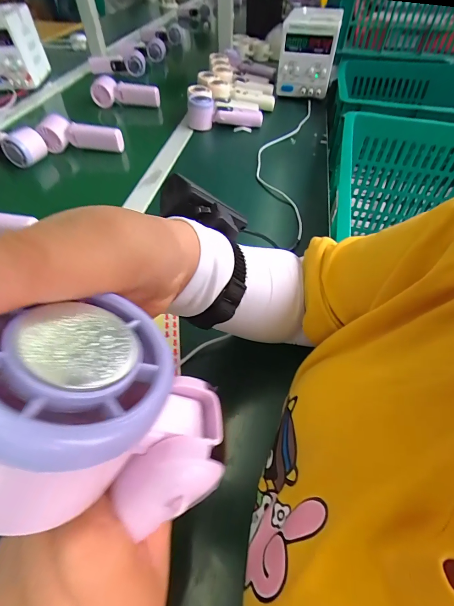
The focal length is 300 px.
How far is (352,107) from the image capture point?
2.060 feet

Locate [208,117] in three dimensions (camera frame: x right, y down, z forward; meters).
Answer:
(-0.041, -0.422, 0.687)

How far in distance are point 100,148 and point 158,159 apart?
15.7 centimetres

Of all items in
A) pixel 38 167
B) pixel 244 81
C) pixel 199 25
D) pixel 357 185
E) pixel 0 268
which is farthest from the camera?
pixel 199 25

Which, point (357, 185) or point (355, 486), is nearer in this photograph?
point (355, 486)

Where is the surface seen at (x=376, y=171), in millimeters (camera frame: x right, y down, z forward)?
(336, -296, 678)

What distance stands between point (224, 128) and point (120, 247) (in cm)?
72.4

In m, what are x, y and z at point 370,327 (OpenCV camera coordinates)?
(0.101, 0.017, 0.211)

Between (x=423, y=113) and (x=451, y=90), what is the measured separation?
368 millimetres

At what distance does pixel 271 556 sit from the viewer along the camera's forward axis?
0.18 metres

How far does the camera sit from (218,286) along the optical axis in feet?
0.62

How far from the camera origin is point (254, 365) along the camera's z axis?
16.08 inches

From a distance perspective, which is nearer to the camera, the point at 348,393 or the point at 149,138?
the point at 348,393

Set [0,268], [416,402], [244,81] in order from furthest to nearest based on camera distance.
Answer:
[244,81], [416,402], [0,268]

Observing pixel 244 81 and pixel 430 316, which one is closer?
pixel 430 316

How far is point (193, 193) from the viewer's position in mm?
202

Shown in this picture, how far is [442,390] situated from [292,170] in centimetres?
66.7

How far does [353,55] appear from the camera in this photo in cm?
87.1

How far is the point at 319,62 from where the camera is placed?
68.8cm

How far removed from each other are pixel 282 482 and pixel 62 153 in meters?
0.72

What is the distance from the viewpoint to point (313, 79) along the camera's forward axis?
2.460ft

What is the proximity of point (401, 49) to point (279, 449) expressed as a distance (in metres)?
1.07

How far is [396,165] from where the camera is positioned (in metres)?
0.66
